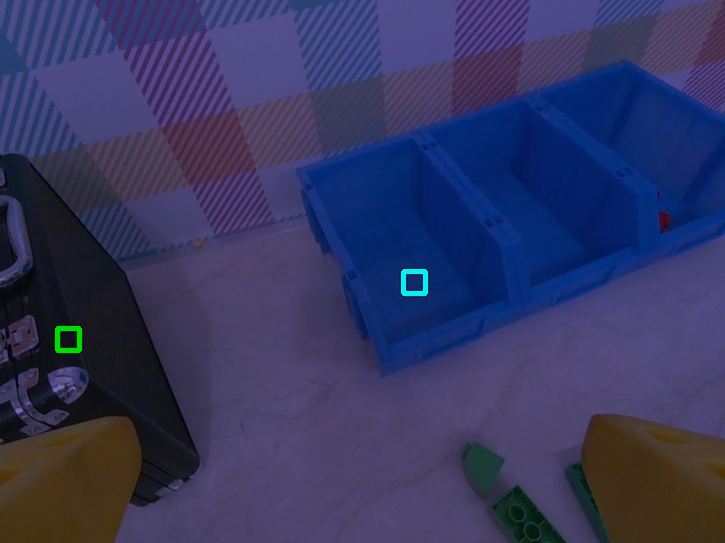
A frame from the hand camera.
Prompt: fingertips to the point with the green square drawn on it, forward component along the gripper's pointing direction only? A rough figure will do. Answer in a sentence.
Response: The point with the green square drawn on it is 164 mm ahead.

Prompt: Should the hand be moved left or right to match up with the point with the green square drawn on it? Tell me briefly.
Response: Left, judging by the image.

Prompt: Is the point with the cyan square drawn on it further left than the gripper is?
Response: No

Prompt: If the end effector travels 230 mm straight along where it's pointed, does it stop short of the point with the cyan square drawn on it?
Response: Yes

